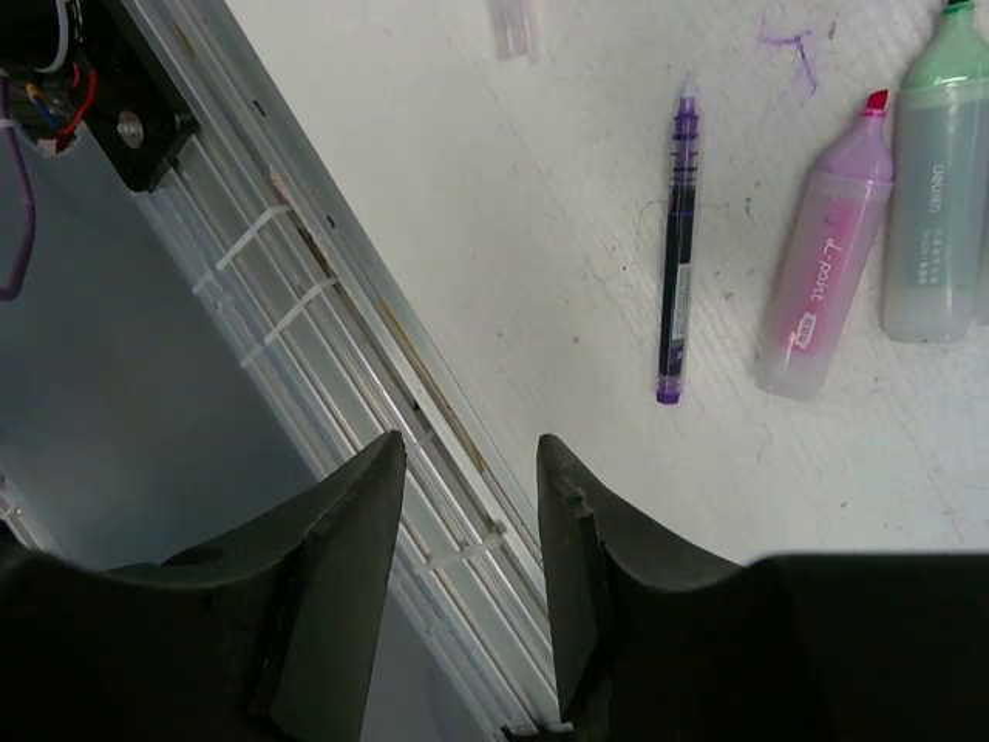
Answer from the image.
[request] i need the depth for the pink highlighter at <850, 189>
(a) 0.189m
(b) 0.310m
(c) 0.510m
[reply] a
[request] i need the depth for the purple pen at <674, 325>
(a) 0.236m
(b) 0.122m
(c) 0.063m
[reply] a
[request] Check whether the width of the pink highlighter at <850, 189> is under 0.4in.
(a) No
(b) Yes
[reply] a
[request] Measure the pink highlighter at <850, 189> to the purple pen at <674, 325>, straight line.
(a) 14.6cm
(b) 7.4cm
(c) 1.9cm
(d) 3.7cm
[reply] b
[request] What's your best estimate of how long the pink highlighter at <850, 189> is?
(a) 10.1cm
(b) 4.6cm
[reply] a
